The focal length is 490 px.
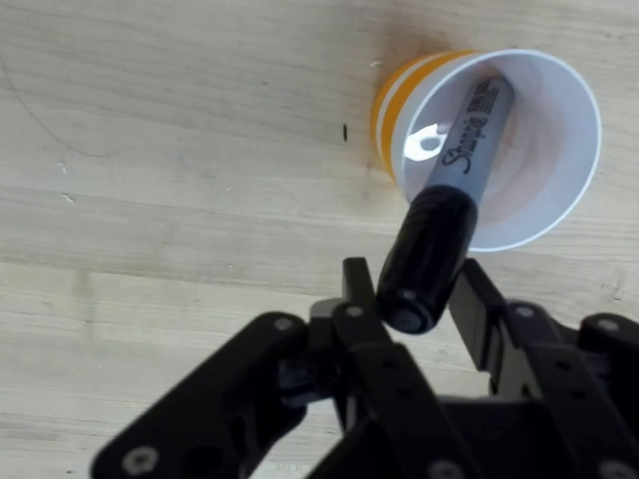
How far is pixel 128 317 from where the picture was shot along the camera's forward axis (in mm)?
275

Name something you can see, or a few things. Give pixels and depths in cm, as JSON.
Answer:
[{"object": "marker", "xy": [450, 200], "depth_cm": 16.2}]

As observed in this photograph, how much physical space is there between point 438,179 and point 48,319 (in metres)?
0.225

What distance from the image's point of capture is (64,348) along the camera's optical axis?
0.279 metres

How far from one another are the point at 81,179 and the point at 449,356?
0.233m

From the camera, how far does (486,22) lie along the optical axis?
23.4 centimetres

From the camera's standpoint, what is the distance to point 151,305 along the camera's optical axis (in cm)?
27.4

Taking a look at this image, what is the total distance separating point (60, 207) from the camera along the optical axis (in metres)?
0.249

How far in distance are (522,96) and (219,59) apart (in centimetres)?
13.7

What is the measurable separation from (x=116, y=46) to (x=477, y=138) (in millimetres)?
165

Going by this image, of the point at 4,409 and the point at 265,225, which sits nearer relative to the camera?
the point at 265,225

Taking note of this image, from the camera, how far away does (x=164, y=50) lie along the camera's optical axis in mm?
226

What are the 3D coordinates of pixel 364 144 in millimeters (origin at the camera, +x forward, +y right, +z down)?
(250, 23, -49)

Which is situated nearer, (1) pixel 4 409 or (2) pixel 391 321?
(2) pixel 391 321

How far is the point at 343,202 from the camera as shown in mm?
261

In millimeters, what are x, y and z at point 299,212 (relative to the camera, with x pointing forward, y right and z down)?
(261, -11, -14)

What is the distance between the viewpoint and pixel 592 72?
0.247 meters

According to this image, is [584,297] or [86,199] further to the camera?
[584,297]
